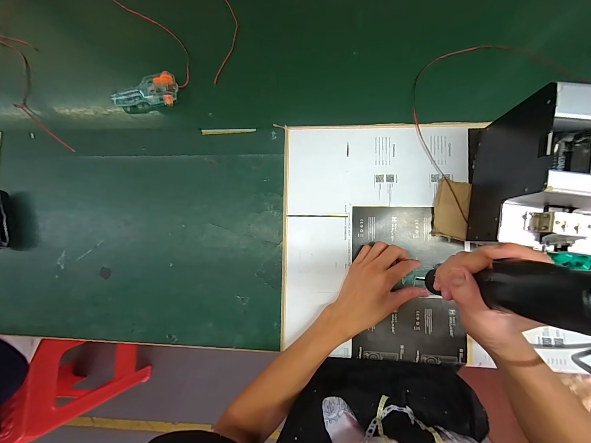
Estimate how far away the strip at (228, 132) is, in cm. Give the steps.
Opposite edges: (200, 132), (256, 130)
Physical size ≈ 10.4 cm
Size in pixels = √((256 - 200)² + (132 - 130)²) = 56 px
Focal length ≈ 250 px
Depth = focal length · physical size / size in pixels = 250 · 10.4 / 56 = 46.4 cm
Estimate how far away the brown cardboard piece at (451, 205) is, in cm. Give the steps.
Opposite edges: (453, 180), (448, 238)
Physical size ≈ 9.6 cm
Size in pixels = √((453 - 448)² + (238 - 180)²) = 58 px
Depth = focal length · physical size / size in pixels = 250 · 9.6 / 58 = 41.4 cm
